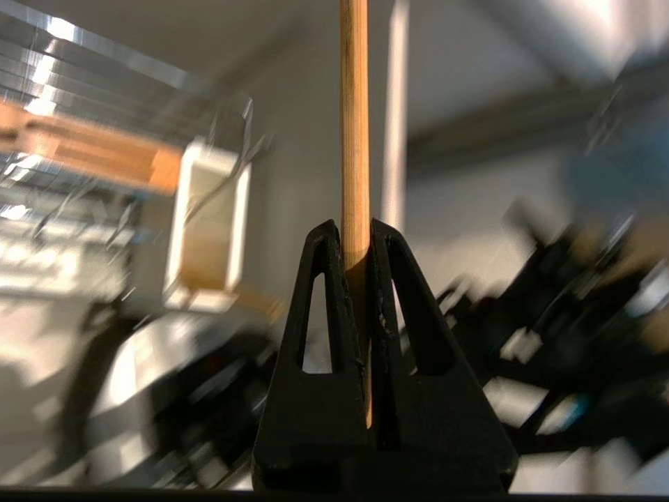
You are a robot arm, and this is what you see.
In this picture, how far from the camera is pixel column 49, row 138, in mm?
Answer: The camera is 408 millimeters from pixel column 49, row 138.
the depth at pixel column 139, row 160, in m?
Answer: 0.45 meters.
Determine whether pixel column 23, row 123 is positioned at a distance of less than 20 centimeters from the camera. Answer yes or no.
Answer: no
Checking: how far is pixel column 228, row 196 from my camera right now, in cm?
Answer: Looks like 51 centimeters.
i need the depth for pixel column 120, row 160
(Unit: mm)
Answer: The depth is 442 millimeters.
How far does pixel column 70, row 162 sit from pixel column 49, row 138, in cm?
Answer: Estimated: 3 centimeters.
